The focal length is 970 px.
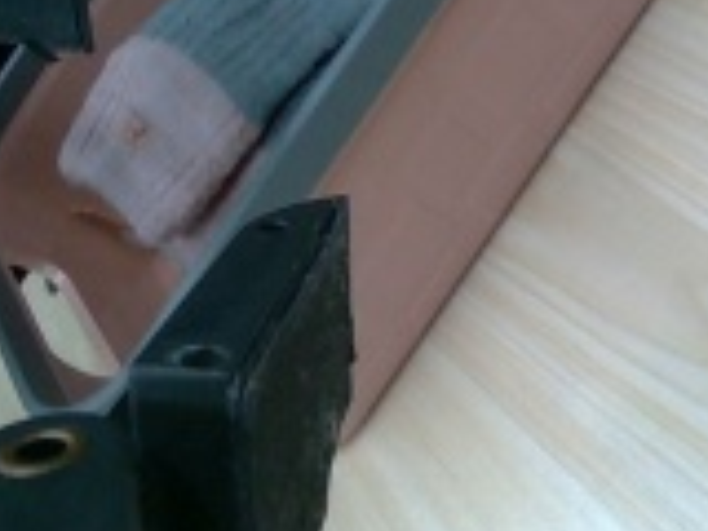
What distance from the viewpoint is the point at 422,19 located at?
0.242 meters

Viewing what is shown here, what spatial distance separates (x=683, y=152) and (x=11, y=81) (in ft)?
0.846

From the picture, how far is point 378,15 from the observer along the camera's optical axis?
23.5 cm

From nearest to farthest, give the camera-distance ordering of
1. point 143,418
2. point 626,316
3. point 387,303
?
point 143,418
point 626,316
point 387,303

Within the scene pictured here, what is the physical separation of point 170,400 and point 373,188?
0.198 metres

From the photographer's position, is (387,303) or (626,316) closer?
(626,316)

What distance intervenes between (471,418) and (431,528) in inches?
1.31

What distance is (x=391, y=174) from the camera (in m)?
0.266

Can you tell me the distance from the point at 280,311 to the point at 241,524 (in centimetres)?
1.7

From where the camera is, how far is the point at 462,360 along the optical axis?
29.7 cm

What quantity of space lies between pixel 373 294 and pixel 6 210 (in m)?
0.174

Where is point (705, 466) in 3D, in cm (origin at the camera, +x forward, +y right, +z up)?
(23.0, 8.6, -5.0)

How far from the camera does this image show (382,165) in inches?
10.32

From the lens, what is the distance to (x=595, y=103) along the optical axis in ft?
0.967

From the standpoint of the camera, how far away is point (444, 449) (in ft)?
0.952

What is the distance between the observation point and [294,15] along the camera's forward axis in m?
0.298

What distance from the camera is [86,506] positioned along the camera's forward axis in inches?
2.56

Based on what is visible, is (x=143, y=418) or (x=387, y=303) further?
(x=387, y=303)

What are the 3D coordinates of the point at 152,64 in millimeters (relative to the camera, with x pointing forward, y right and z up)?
(318, -63, 65)

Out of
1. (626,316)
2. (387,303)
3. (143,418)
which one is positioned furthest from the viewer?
(387,303)

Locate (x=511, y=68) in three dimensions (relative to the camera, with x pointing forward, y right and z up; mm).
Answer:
(270, 45, 56)
